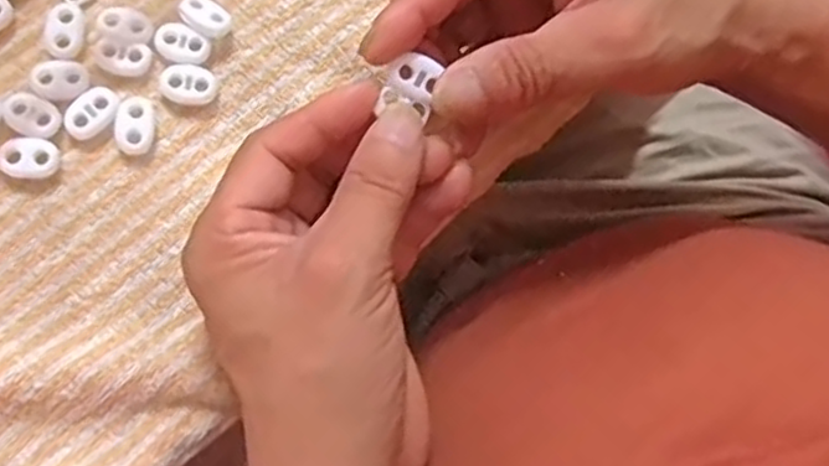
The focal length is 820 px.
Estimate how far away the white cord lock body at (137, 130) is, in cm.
31.6
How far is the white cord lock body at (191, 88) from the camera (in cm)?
32.2
